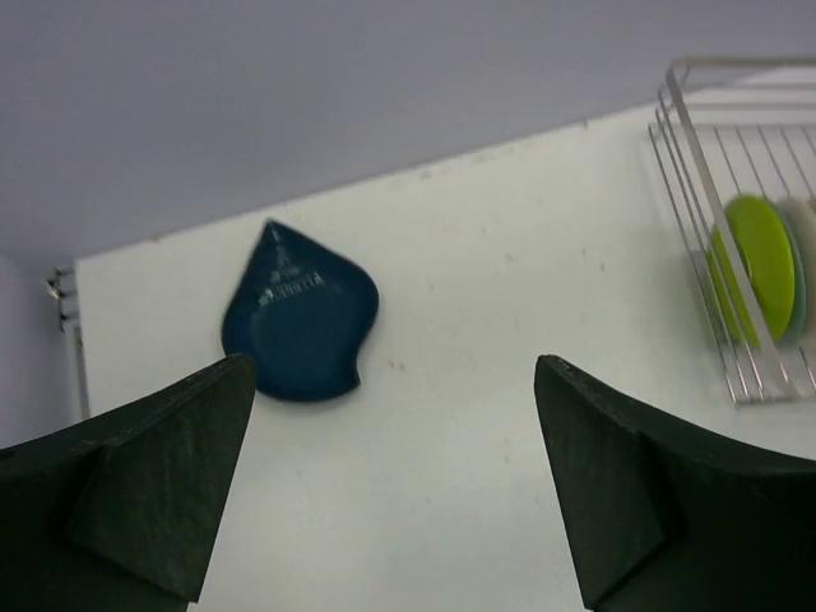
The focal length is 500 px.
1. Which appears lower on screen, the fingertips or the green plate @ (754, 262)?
the fingertips
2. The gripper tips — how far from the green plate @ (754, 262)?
43.2 centimetres
